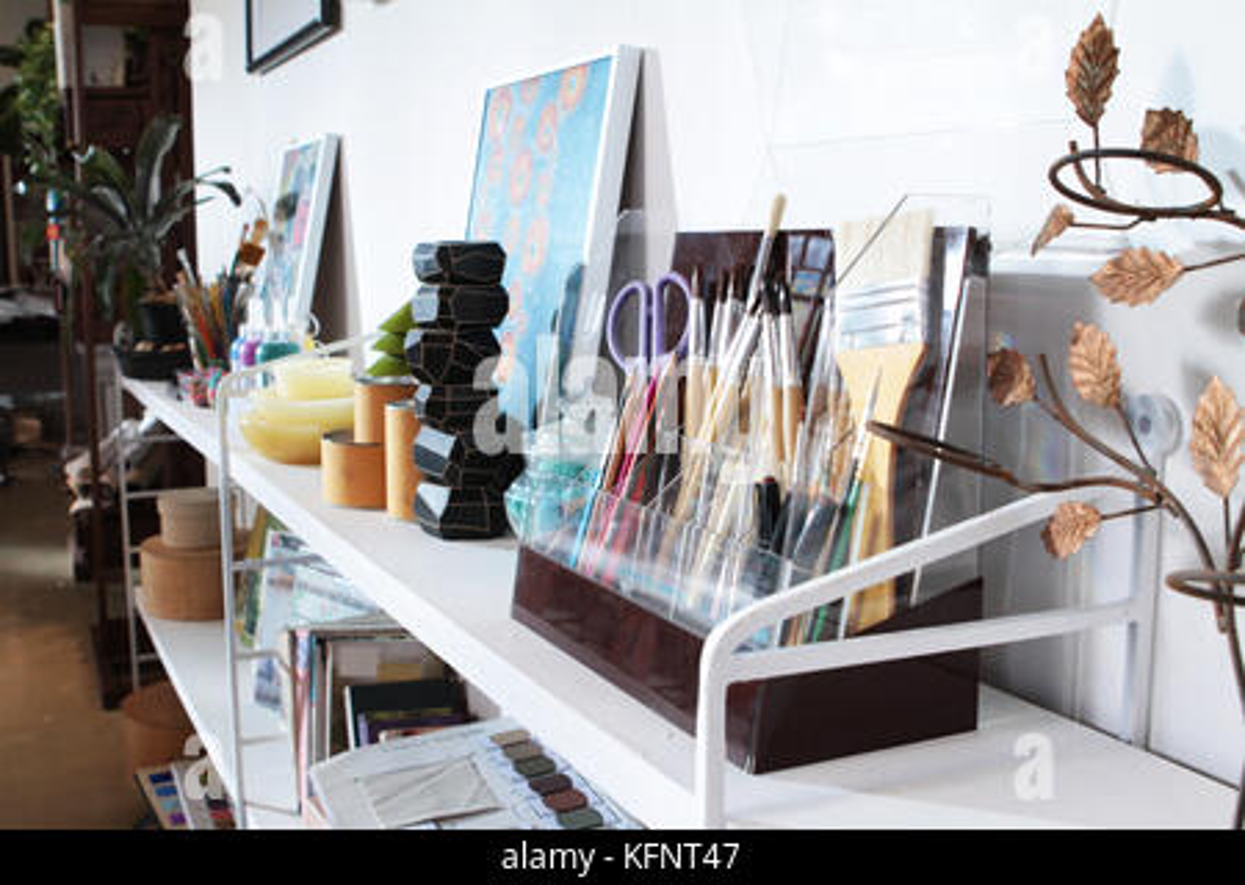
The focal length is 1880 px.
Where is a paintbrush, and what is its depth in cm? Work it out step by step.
Location: (886, 360)
Endpoints: (870, 626), (892, 217)
Span in the image = √((892 − 870)² + (626 − 217)²) = 410 px
Physical span ≈ 21.7 cm
Depth = focal length × physical span / span in the image = 1880 × 21.7 / 410 = 99.5 cm
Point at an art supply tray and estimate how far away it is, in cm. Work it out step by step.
Location: (679, 615)
Endpoints: (524, 554), (972, 725)
Span in the image = √((972 − 524)² + (725 − 554)²) = 480 px
Physical span ≈ 24.8 cm
Depth = focal length × physical span / span in the image = 1880 × 24.8 / 480 = 97.1 cm
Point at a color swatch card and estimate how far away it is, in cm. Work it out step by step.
Location: (460, 784)
Endpoints: (311, 778), (637, 825)
Span in the image = √((637 − 311)² + (825 − 778)²) = 329 px
Physical span ≈ 23.8 cm
Depth = focal length × physical span / span in the image = 1880 × 23.8 / 329 = 136.0 cm
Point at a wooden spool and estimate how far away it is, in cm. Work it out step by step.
Location: (399, 460)
Endpoints: (399, 402), (402, 518)
Span in the image = √((402 − 399)² + (518 − 402)²) = 116 px
Physical span ≈ 8.2 cm
Depth = focal length × physical span / span in the image = 1880 × 8.2 / 116 = 132.9 cm
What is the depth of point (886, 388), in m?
0.977
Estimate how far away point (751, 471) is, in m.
0.992
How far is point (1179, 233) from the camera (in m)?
0.960
